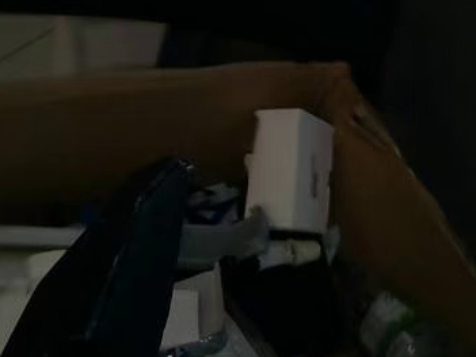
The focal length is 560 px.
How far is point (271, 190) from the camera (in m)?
0.380
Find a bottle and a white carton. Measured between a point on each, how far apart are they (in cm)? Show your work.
Bottle: at (410, 346), depth ≈ 35.7 cm
White carton: at (290, 168), depth ≈ 37.8 cm
Gap across the image ≈ 13.7 cm
Depth gap = 37.8 - 35.7 = 2.1 cm
Total distance = √(gap across the image² + depth gap²) = √(13.7² + 2.1²) = 13.9 cm
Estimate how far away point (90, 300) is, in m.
0.070
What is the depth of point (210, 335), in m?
0.294
